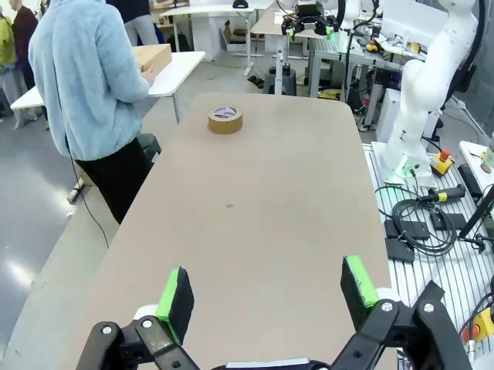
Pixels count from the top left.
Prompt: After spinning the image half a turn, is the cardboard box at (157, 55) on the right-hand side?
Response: Yes.

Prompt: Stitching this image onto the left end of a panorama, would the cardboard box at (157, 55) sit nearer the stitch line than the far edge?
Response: No.

